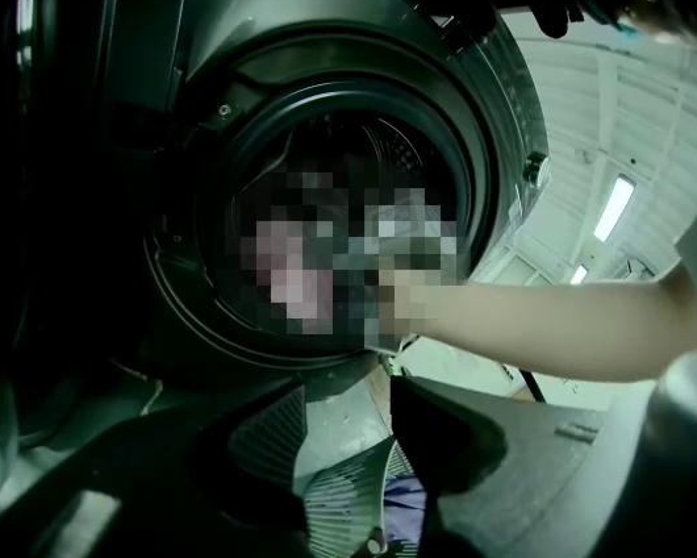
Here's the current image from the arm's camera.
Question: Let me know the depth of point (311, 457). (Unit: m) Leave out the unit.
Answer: 0.391

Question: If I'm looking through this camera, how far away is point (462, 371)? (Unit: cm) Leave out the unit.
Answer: 219.9

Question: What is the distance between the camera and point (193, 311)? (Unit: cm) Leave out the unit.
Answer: 21.9

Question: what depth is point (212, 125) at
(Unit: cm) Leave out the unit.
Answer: 12.1

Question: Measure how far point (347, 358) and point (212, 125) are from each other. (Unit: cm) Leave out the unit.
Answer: 42.1

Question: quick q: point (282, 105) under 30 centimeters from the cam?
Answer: yes

